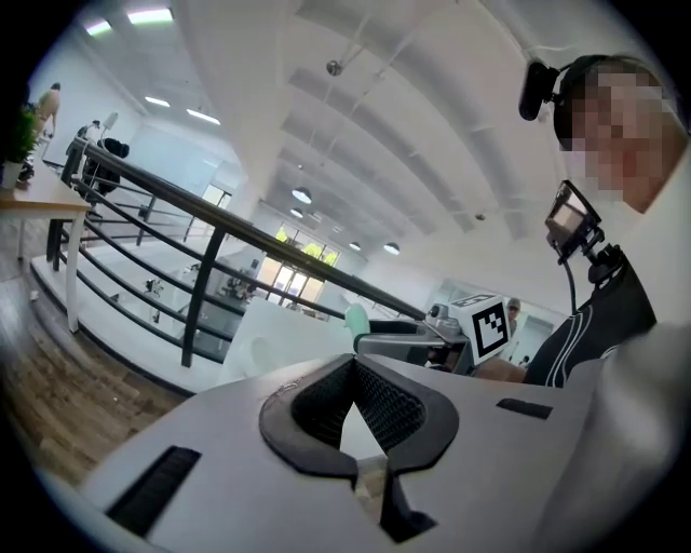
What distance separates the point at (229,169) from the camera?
From where the picture was taken, the point at (229,169) is about 3.96m away.
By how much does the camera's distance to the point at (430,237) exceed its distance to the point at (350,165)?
The depth gap between the point at (350,165) and the farther point at (430,237) is 1.41m.
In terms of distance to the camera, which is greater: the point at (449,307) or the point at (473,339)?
Comparing the point at (473,339) and the point at (449,307), the more distant object is the point at (449,307).
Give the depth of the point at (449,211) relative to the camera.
From where the picture was taken, the point at (449,211) is about 3.84m away.
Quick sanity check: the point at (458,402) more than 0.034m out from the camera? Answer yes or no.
yes
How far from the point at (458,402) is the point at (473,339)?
From the point at (473,339) to the point at (458,402) it is 0.14m.
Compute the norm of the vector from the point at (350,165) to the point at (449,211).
In the real scene, the point at (350,165) and the point at (449,211) are separated by 2.95m, point to point.
